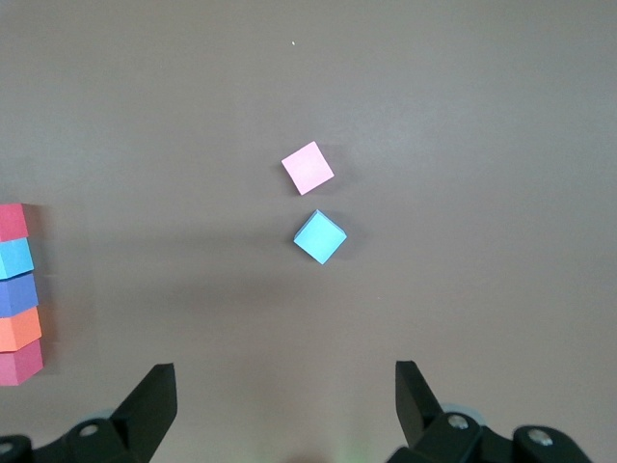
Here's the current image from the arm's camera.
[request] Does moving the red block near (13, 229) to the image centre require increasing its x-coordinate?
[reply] yes
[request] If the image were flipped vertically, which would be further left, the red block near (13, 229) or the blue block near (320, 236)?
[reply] the red block
